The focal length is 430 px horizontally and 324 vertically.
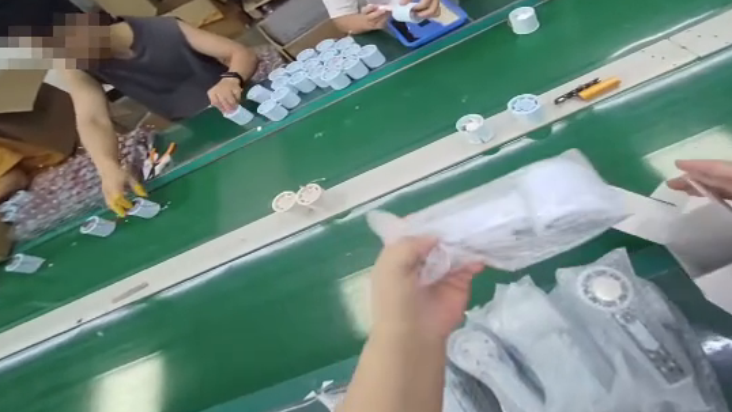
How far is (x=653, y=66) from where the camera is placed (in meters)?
0.653

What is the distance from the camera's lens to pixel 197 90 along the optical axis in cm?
139.4

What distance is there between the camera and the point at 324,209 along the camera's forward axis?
2.845ft

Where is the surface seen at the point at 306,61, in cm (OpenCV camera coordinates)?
(-15.8, -50.8, 108.5)

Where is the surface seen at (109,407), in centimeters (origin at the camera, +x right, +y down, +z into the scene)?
(-243.5, 249.4, 492.9)

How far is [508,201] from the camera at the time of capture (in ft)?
1.053

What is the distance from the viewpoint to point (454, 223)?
1.119 ft

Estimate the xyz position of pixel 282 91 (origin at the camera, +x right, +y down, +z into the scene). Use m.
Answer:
(-0.215, -0.389, 1.071)

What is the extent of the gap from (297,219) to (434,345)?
592 millimetres

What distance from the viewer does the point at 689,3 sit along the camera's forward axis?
0.758 meters

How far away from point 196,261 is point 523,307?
747mm

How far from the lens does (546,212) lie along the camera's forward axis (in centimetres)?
29.6

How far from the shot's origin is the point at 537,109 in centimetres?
70.0

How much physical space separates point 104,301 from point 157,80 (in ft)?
2.808

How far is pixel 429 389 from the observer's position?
0.346 m

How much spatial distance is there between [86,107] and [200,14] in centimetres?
218.1
